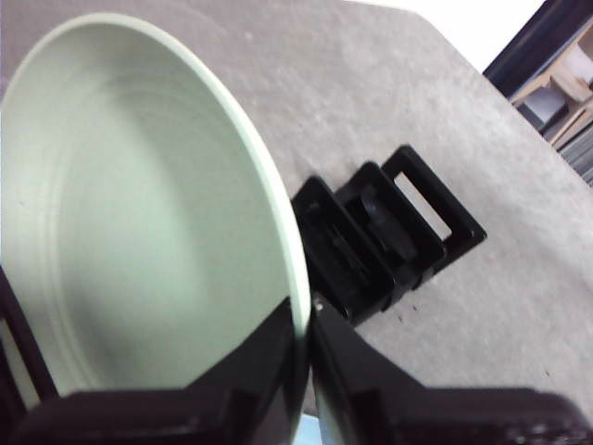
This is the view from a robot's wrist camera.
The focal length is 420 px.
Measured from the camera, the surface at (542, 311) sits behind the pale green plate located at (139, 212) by 32.9 centimeters.
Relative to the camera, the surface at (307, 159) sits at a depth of 47.3 centimeters.
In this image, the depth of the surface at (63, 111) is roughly 18.5 centimeters.
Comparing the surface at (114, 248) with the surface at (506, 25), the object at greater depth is the surface at (506, 25).
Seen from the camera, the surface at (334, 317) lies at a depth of 11.2 centimeters.
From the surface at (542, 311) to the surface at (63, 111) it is 53.3 centimeters.
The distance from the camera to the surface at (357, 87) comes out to 63.3 centimeters.
